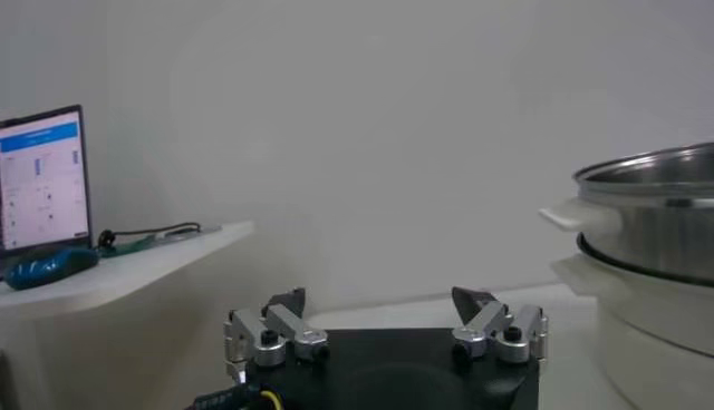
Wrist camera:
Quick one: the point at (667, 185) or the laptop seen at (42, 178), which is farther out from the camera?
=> the laptop seen at (42, 178)
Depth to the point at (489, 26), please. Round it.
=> 62cm
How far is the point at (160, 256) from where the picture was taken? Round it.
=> 45cm
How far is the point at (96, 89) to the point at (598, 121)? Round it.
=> 98cm
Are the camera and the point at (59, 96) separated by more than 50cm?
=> yep
